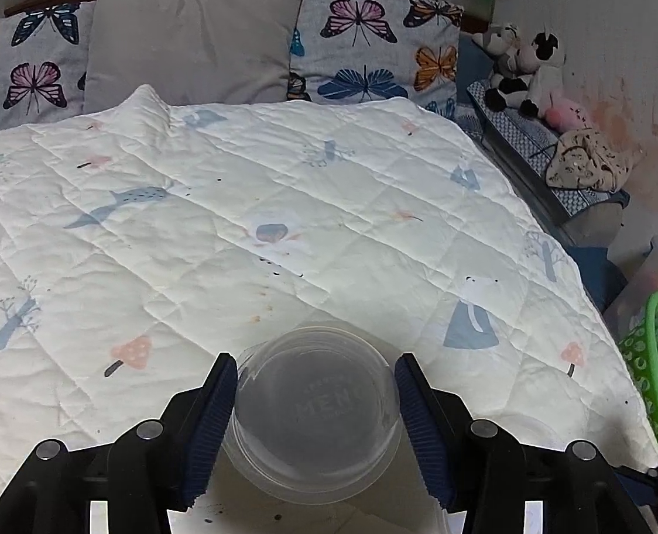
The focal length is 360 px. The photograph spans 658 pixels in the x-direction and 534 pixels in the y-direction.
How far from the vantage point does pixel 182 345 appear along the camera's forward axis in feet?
0.619

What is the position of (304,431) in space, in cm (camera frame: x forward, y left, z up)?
(12.2, 0.9, -6.0)

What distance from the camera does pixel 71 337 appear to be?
173 mm

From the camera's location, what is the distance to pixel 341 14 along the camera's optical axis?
828 mm

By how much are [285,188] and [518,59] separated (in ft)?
3.932

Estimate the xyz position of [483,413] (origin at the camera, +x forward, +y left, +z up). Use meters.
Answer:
(0.192, -0.095, -0.088)

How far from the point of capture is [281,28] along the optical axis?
2.674 feet

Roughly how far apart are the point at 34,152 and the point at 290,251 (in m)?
0.315

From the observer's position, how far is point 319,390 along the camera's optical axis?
0.440 feet

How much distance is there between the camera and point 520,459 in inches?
2.46

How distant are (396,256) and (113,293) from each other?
0.655 ft

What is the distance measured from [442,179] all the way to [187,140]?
0.862 feet

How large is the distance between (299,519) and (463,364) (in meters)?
0.136

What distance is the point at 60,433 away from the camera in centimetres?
13.7

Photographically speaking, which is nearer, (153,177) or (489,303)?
(489,303)

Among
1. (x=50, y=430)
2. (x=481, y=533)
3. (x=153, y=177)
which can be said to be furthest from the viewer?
(x=153, y=177)

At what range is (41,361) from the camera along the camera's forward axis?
15.8 centimetres

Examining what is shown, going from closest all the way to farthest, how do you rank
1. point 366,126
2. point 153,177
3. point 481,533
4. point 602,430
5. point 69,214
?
point 481,533 < point 602,430 < point 69,214 < point 153,177 < point 366,126

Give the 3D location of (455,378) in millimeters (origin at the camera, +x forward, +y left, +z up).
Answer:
(206, -78, -68)

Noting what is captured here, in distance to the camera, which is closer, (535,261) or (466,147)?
(535,261)

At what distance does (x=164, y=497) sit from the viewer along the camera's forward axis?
5.8cm

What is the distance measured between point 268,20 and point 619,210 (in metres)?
1.147
